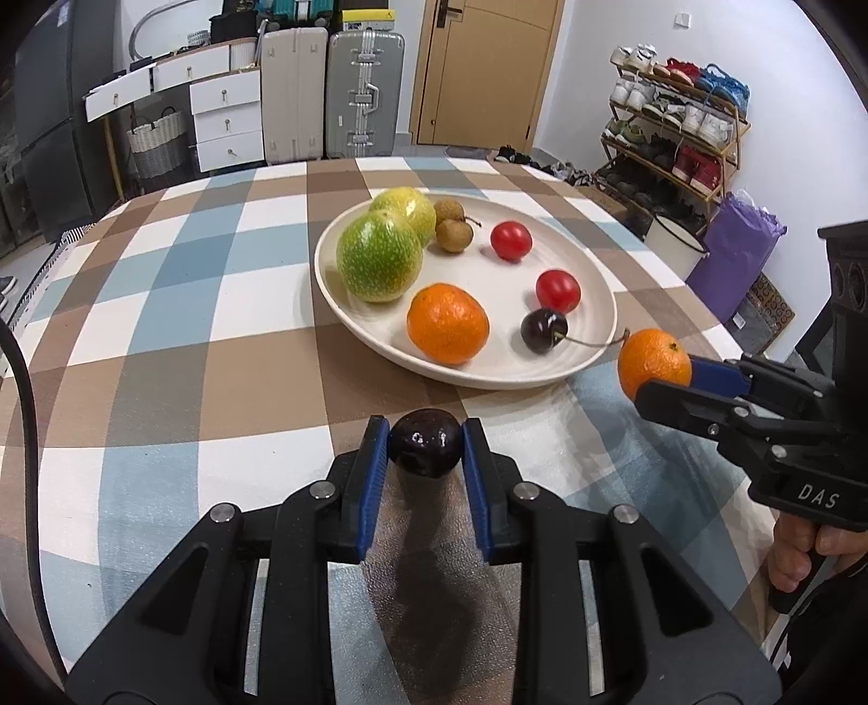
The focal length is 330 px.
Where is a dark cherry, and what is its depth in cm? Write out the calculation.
Location: (543, 326)
Edges: (531, 312), (556, 345)
Span in the image = √((556 − 531)² + (345 − 312)²) = 41 px
Actual span ≈ 2.3 cm
Distance = focal length × actual span ÷ span in the image = 330 × 2.3 ÷ 41 = 18.5 cm
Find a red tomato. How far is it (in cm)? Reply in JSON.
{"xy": [559, 292], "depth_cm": 19.7}
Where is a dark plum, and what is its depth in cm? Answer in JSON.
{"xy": [426, 441], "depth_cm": 11.2}
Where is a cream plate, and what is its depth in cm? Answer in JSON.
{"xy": [502, 284], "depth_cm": 22.9}
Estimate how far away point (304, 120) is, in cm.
121.1
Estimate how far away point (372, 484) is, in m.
0.086
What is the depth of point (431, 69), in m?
1.502
